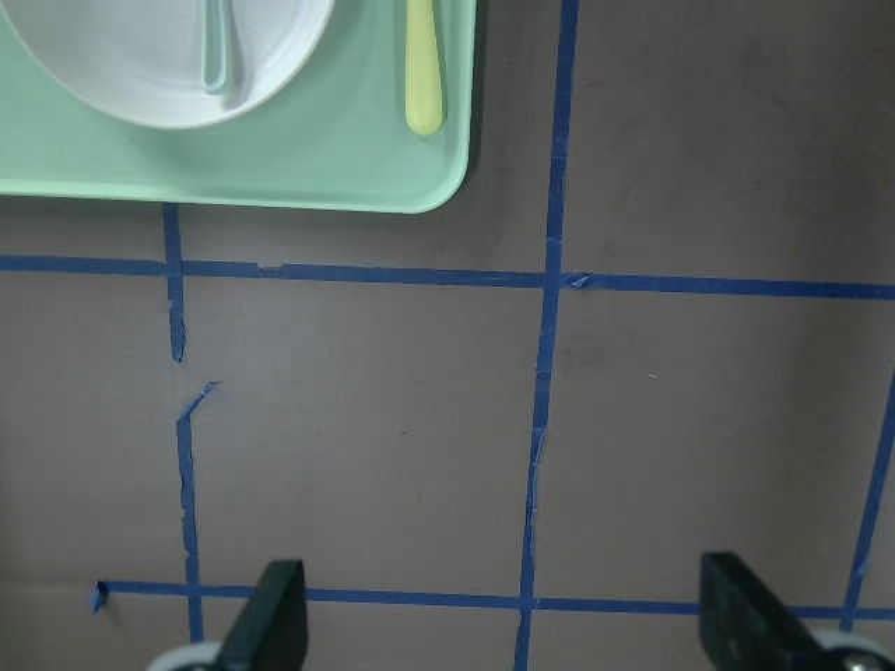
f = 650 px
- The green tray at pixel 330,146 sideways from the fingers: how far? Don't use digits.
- Left by nine centimetres.
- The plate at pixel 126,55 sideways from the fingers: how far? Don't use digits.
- Left by twenty-one centimetres.
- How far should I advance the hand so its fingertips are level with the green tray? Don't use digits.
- Twenty-six centimetres.
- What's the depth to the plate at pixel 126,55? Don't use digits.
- Thirty-eight centimetres.
